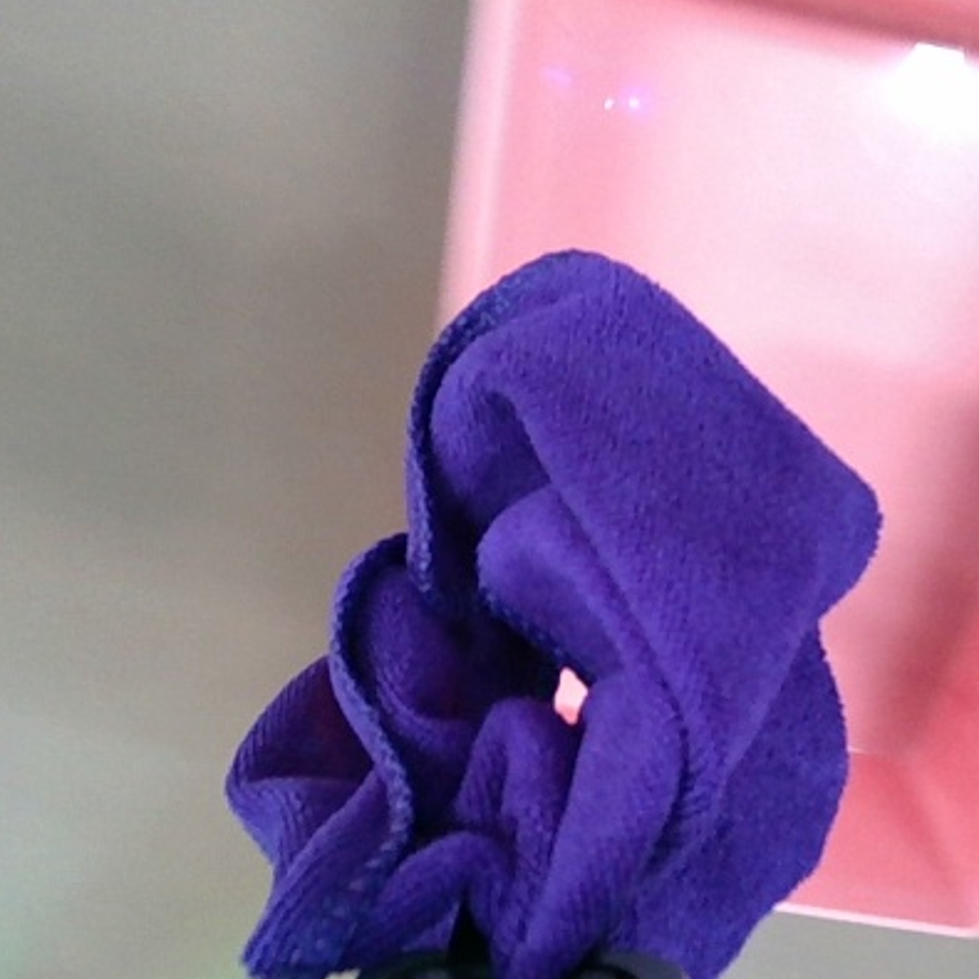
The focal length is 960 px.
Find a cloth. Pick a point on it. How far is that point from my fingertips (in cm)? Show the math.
Where the fingertips would meet: pixel (542, 915), depth ≈ 16.4 cm
Cloth: pixel (630, 524), depth ≈ 13.3 cm
Ahead = object depth - fingertip depth = 13.3 - 16.4 = -3.1 cm
Right of the fingertips ≈ 1.4 cm
Down from the fingertips ≈ -6.6 cm
Straight-line distance = √(ahead² + right² + down²) = √((-3.1)² + 1.4² + (-6.6)²) = 7.4 cm
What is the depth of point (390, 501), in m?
0.403
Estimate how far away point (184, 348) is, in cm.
37.3
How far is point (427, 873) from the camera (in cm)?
13.8
